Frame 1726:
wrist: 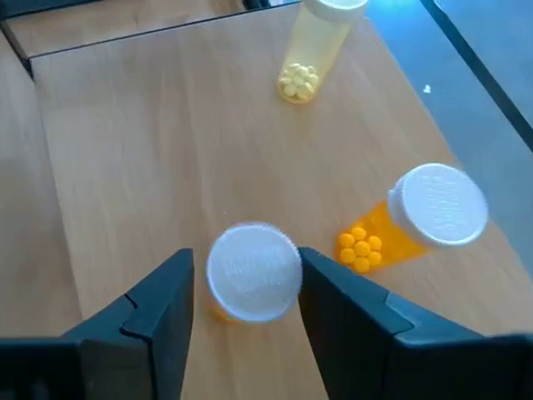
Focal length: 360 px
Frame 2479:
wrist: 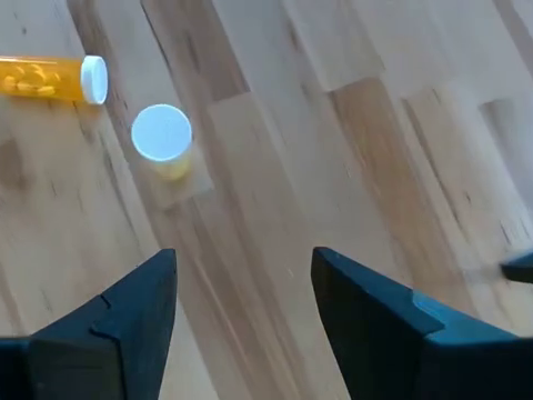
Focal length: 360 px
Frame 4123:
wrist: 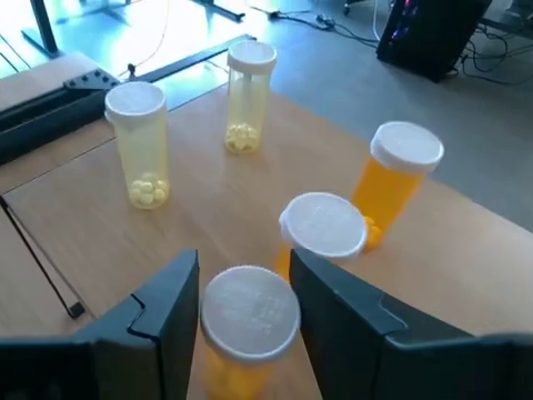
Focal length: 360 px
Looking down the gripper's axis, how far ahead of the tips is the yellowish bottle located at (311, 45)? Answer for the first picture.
About 7cm
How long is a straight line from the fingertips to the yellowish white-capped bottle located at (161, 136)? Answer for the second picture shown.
About 8cm
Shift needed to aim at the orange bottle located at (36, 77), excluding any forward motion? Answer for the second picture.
Left by 11cm; up by 5cm
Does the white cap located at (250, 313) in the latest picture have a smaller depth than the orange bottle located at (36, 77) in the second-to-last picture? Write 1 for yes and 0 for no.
1
